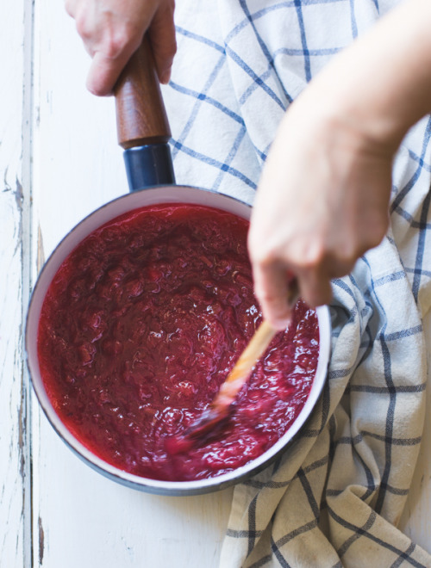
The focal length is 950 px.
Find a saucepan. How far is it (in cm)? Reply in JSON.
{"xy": [150, 193], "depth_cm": 63.0}
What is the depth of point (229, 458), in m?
0.633
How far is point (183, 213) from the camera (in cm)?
66.0
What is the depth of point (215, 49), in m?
0.726
